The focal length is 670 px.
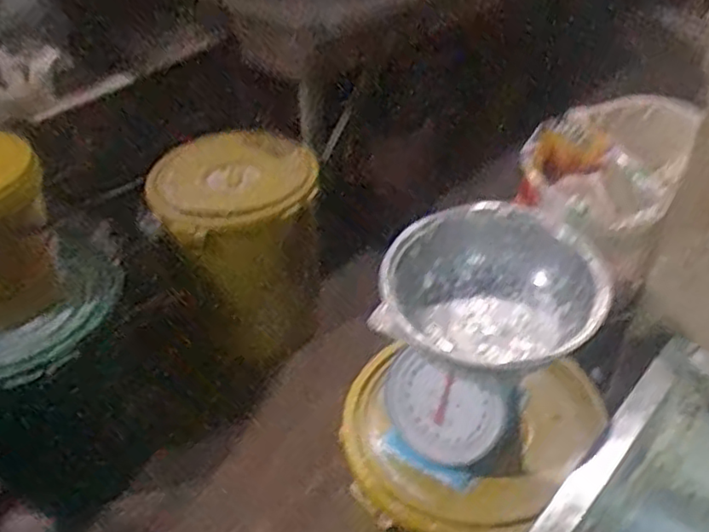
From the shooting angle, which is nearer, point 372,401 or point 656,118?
point 372,401

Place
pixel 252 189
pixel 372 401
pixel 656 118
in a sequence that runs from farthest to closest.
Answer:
pixel 252 189
pixel 656 118
pixel 372 401

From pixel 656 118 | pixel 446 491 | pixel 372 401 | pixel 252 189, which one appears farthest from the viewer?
pixel 252 189

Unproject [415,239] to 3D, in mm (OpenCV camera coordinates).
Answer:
(89, -38, 966)

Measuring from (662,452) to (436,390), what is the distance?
1.145 ft

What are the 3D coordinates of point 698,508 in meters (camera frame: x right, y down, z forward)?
(0.516, 0.363, 0.974)

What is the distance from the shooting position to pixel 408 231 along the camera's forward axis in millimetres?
967

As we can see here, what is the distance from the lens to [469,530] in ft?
3.240

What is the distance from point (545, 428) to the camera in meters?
1.154

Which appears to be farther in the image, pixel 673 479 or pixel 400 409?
pixel 400 409

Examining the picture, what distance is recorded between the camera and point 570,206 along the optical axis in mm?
1254

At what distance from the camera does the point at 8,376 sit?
1291 mm

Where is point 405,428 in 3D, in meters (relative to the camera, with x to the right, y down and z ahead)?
(0.086, 0.273, 1.118)

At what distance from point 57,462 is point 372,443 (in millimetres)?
532

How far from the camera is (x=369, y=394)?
3.841 feet

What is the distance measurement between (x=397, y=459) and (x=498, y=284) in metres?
0.319

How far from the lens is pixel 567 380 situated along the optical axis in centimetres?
115.2

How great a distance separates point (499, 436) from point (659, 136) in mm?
845

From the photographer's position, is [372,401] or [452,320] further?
[372,401]

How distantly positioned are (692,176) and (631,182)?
0.466 metres

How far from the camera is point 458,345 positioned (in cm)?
93.6

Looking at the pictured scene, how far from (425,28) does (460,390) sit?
1076 mm

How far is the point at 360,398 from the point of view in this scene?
1.165m
